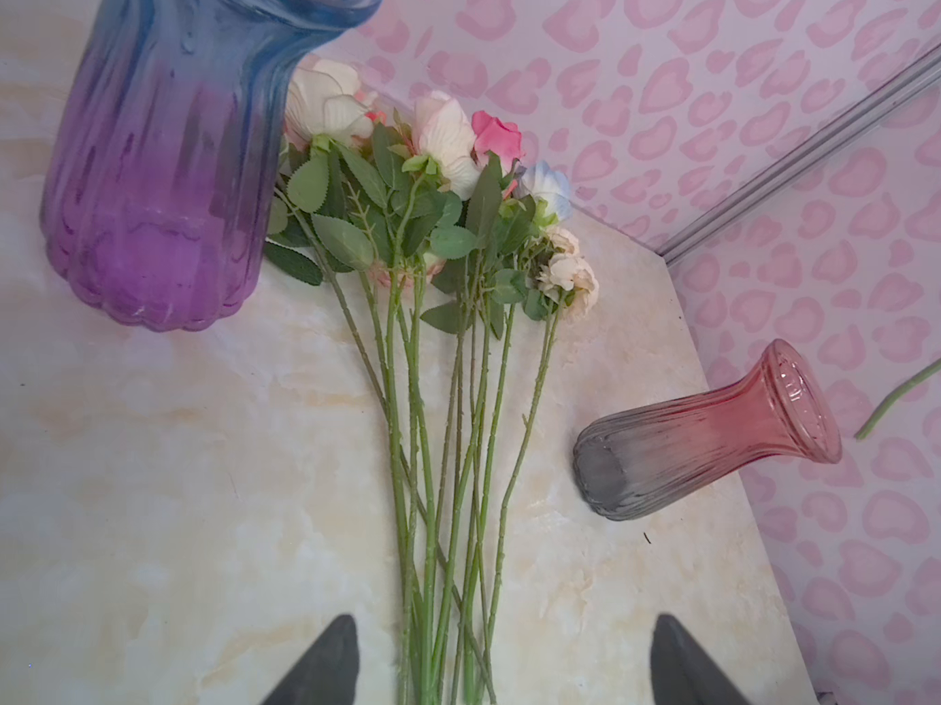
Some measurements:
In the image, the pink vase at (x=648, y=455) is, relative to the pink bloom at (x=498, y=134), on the right.
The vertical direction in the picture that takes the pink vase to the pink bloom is up.
